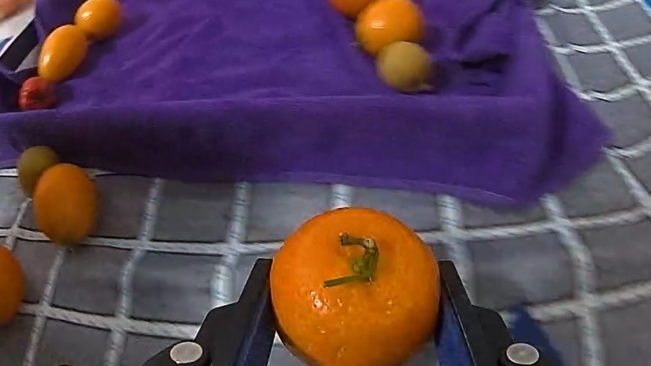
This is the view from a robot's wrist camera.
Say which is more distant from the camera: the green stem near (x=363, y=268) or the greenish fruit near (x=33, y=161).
The greenish fruit sits farther back.

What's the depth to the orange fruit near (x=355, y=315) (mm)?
That's 88 mm.

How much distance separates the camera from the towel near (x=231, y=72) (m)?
I'd say 0.224 m.

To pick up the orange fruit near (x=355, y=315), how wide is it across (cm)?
Just about 4.0 cm.

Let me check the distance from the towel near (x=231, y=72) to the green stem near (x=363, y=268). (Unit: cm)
16.4 cm or so.

